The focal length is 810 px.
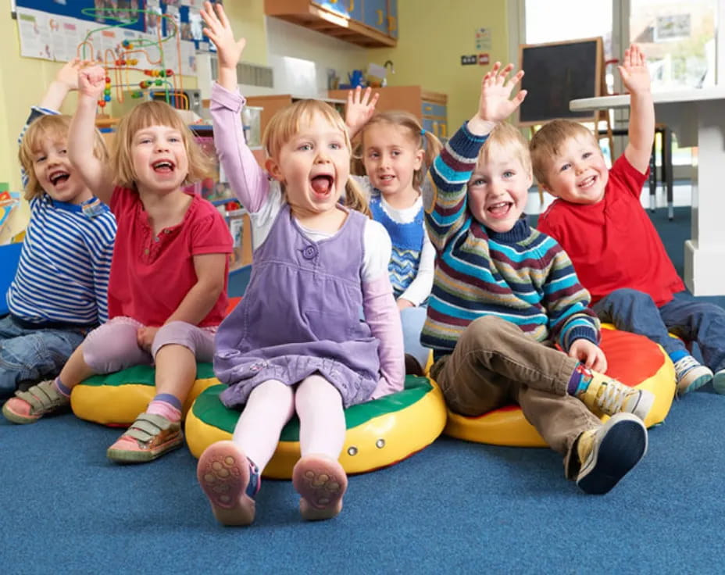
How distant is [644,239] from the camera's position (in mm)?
2031

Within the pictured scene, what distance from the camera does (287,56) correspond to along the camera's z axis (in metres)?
5.74

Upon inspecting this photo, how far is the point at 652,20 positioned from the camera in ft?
23.5

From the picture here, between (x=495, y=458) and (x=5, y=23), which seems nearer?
(x=495, y=458)

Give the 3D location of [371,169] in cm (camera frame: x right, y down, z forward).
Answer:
(2, -32, 220)

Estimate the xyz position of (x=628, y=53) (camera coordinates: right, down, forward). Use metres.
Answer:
(0.66, -0.58, 2.00)

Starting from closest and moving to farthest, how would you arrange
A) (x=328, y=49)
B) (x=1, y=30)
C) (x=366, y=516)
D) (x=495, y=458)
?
(x=366, y=516), (x=495, y=458), (x=1, y=30), (x=328, y=49)

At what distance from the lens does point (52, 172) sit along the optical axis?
2084 mm

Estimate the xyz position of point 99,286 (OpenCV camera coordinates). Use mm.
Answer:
(-685, -3, 2098)

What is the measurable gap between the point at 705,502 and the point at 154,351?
111 cm

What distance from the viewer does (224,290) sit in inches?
75.6

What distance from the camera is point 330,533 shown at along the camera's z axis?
3.92 ft

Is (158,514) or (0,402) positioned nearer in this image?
(158,514)

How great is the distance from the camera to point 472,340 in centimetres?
147

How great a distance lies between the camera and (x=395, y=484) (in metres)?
1.38

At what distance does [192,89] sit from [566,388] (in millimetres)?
2973

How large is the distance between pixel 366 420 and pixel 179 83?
10.9ft

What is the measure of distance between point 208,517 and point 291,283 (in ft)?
1.43

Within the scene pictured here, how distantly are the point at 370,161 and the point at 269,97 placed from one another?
2.66m

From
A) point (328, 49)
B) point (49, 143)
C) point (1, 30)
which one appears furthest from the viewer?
point (328, 49)

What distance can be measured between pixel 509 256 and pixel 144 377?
82cm

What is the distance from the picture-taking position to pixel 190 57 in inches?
177

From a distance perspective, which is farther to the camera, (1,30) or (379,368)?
(1,30)
